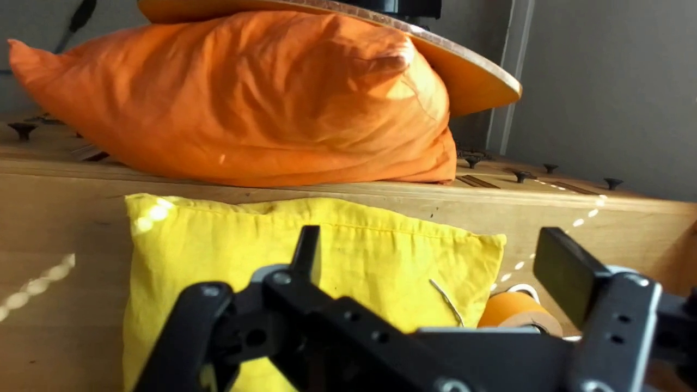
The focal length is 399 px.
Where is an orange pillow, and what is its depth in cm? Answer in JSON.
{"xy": [261, 109], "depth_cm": 34.2}
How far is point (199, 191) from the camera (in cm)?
45.0
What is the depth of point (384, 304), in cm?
46.1
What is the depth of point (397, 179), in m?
0.513
